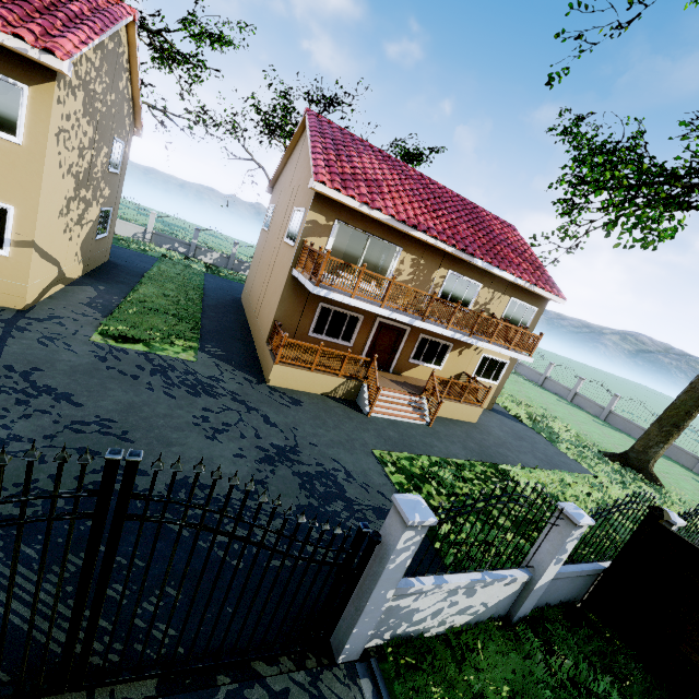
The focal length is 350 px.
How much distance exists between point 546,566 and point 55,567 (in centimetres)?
727

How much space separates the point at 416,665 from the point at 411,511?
286 centimetres

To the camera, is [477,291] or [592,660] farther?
[477,291]

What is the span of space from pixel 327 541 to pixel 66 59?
12538 mm

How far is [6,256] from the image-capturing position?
9836mm

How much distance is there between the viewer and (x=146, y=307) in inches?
568

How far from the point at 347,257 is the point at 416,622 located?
19256 millimetres

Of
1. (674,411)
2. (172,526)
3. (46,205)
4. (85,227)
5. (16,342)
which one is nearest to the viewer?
(172,526)

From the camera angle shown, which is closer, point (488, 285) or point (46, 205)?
point (46, 205)

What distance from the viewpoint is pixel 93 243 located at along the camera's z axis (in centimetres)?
1552

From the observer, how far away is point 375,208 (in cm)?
1223

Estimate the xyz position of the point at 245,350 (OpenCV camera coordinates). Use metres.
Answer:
(-4.20, 0.02, 14.08)

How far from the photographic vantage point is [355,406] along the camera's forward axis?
12875 millimetres

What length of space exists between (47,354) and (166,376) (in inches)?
108

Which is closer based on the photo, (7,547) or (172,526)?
(7,547)

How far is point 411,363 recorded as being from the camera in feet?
53.1

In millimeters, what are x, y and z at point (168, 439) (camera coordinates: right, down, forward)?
(-3907, 1948, 7555)

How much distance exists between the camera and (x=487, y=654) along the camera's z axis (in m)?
5.43

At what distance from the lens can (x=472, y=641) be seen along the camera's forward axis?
18.2 ft

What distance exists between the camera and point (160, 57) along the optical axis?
34.5 m

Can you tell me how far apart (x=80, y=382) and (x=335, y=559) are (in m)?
7.59

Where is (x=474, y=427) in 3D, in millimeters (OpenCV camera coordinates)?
(5582, 3486, 15602)

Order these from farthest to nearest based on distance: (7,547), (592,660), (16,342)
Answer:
(16,342) > (592,660) > (7,547)
